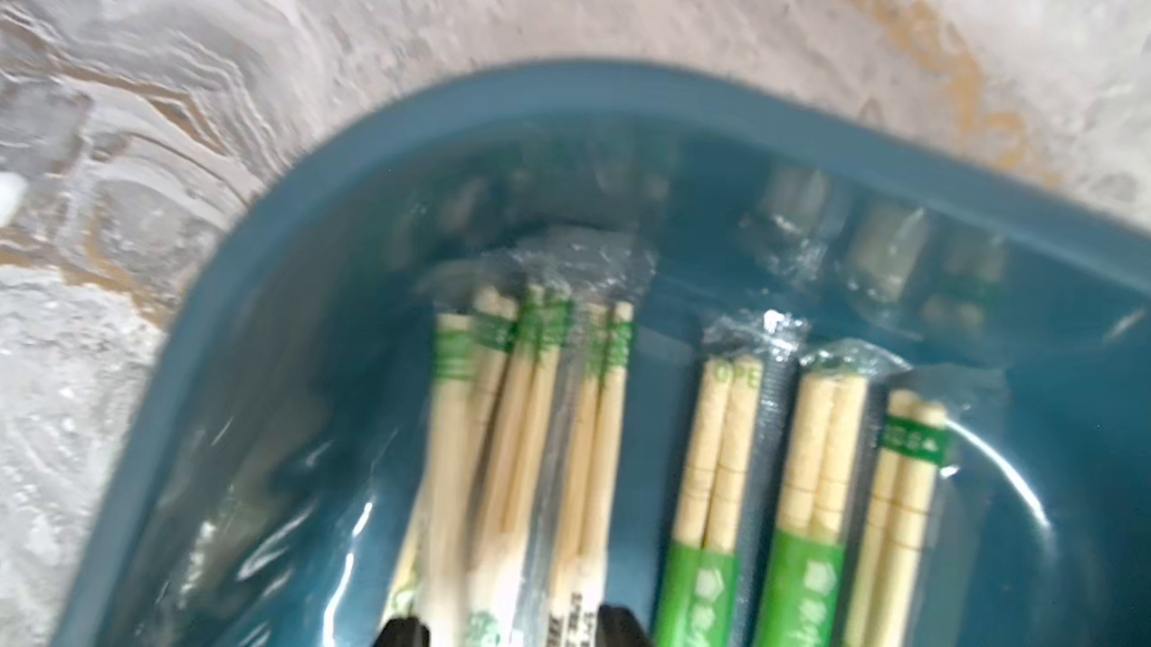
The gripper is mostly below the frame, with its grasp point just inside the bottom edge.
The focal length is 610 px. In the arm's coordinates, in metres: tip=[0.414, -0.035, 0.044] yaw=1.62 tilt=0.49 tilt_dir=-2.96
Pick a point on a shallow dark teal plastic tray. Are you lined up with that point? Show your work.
Shallow dark teal plastic tray: pixel (248, 585)
Spot straight below the gripper: (515, 585)
Error right in the image: about -0.051 m
Error up in the image: about 0.000 m
Image right, in the arm's axes = (cos(yaw), sin(yaw)) = (cos(1.62), sin(1.62)) = (-0.049, 0.999)
Image up, in the arm's axes = (-sin(yaw), cos(yaw)) = (-0.999, -0.049)
Move = error right * image right + error up * image up = -0.051 * (-0.049, 0.999) + 0.000 * (-0.999, -0.049) = (0.002, -0.051) m
Goal = tip + move = (0.414, -0.035) + (0.002, -0.051) = (0.416, -0.086) m
Length of the move = sqrt(0.002^2 + (-0.051)^2) = 0.051 m
Lined up (within 0.02 m)? 0.051 >= 0.02, so no
